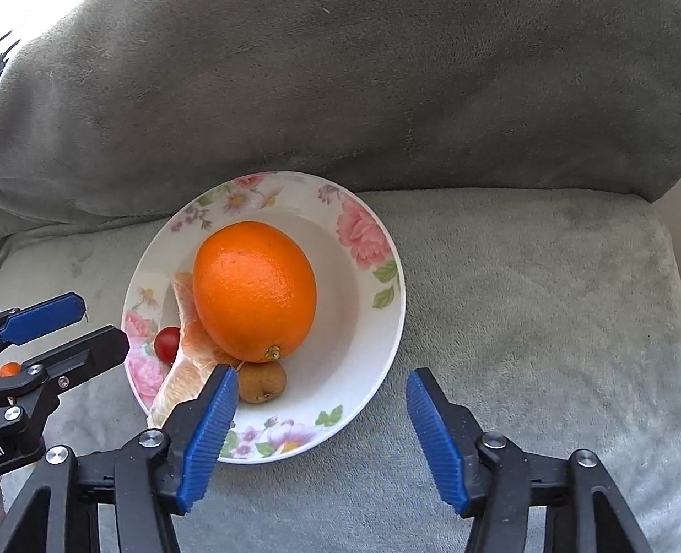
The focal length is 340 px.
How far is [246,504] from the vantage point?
159 mm

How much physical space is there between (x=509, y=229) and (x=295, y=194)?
14.2 centimetres

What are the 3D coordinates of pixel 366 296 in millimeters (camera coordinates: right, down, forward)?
(14, 11, 182)

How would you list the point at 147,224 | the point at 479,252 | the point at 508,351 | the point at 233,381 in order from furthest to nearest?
the point at 147,224, the point at 479,252, the point at 508,351, the point at 233,381

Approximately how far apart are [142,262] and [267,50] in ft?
0.526

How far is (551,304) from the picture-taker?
0.178 m

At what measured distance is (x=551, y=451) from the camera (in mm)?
143

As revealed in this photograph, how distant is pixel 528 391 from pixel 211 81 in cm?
24.0

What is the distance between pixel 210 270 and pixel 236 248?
17 mm

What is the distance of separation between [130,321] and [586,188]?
34.0cm

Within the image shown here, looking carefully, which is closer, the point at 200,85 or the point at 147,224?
the point at 200,85

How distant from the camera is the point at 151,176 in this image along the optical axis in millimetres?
214

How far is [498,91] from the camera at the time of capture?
0.144 metres

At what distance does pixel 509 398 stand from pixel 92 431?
0.293 metres

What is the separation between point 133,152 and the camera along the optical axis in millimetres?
181

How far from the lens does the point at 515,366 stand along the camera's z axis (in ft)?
0.555

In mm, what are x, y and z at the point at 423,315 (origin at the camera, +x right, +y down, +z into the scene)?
(48, 22, 191)

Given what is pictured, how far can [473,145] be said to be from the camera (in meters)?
0.185

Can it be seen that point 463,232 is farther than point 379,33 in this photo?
Yes

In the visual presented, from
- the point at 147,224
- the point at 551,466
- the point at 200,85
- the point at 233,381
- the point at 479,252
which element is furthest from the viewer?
the point at 147,224

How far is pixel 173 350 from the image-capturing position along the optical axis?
0.177 m

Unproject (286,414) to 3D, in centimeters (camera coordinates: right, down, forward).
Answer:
(-2.7, 7.1, 16.3)

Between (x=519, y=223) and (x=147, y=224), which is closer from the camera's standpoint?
(x=519, y=223)
